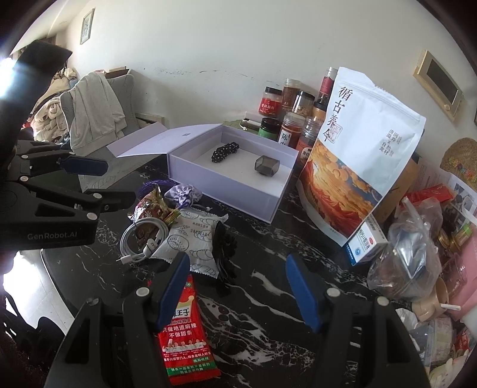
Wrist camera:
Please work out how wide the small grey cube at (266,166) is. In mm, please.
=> approx. 57 mm
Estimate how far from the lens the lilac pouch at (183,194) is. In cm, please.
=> approx. 26.6 cm
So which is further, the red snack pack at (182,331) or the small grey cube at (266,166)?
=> the small grey cube
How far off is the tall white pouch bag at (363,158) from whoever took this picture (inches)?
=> approx. 9.0 in
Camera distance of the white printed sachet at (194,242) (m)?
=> approx. 0.227 m
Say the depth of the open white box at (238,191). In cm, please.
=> approx. 30.9 cm
